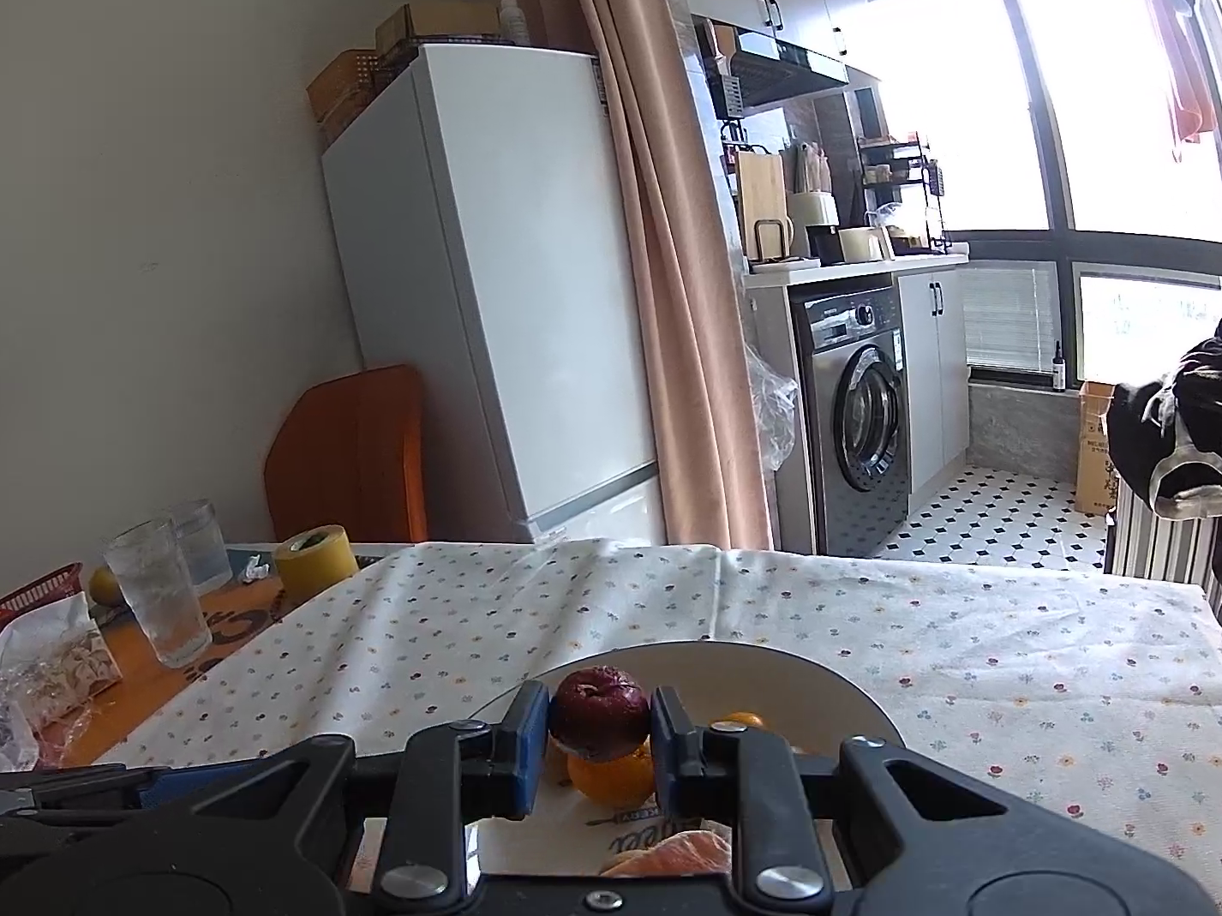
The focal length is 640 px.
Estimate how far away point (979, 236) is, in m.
2.08
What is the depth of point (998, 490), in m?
2.11
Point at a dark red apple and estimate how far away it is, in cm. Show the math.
Position in the image: (601, 711)
Opposite edges: (599, 667), (599, 761)
Apparent size = 761 - 667 = 94 px
Actual size ≈ 2.0 cm
Distance = focal length × actual size / apparent size = 640 × 2.0 / 94 = 13.6 cm
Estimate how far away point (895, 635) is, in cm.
35.2
